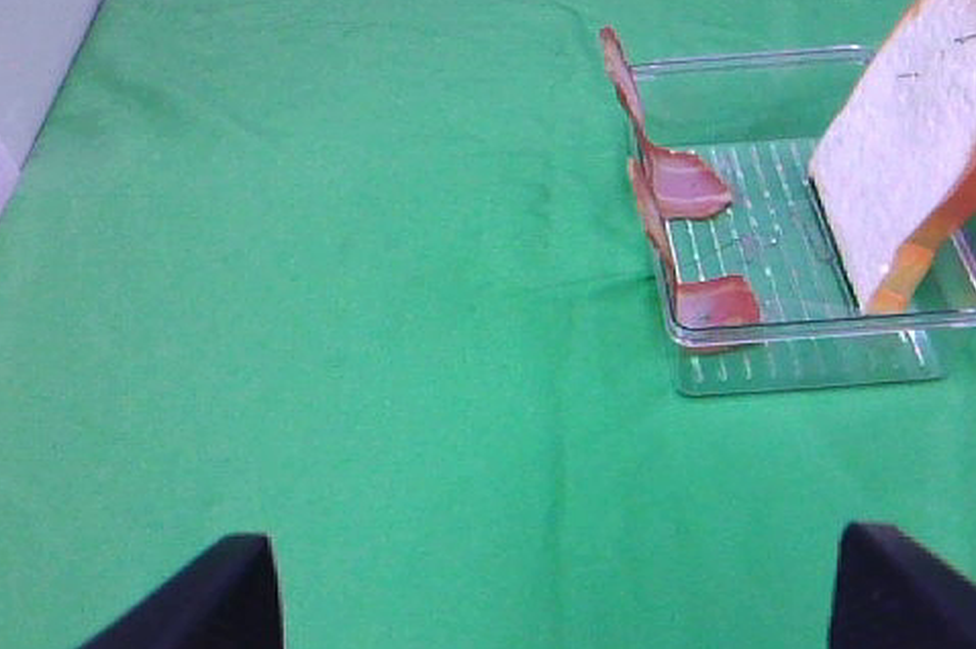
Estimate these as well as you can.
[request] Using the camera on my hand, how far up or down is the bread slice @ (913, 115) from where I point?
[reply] Up by 0.5cm.
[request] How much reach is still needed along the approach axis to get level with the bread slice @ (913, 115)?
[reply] 34.3cm.
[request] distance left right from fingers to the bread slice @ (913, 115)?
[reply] Right by 16.3cm.
